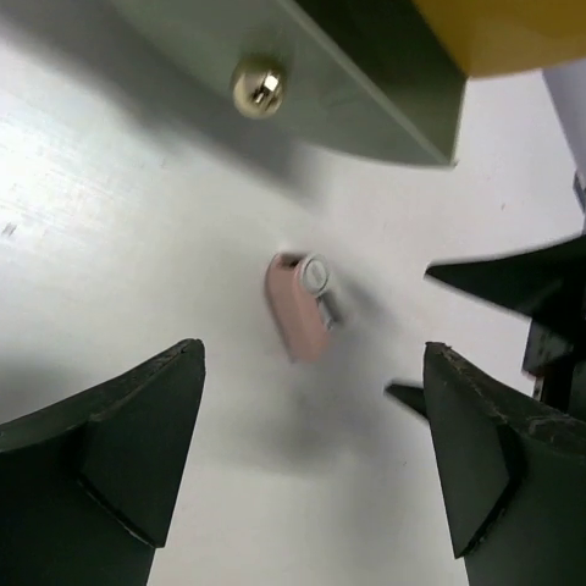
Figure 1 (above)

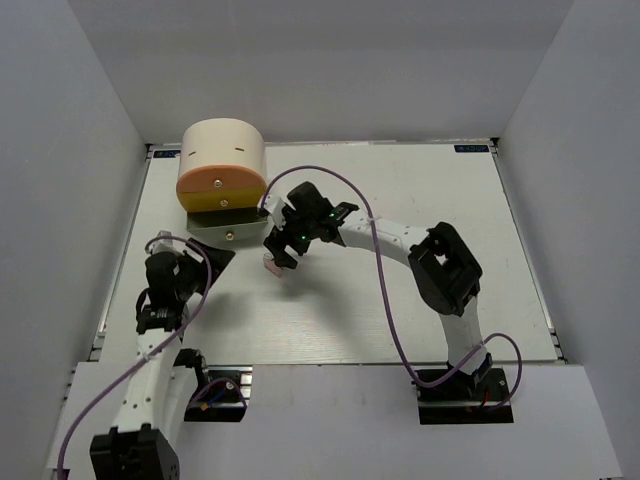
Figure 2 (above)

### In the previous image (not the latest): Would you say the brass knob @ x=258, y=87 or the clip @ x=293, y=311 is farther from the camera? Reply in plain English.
The farther one is the clip.

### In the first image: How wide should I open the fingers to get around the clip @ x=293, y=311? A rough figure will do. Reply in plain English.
About 4 cm, judging by the image.

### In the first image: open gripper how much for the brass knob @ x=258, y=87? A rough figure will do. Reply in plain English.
I'd estimate 2 cm.

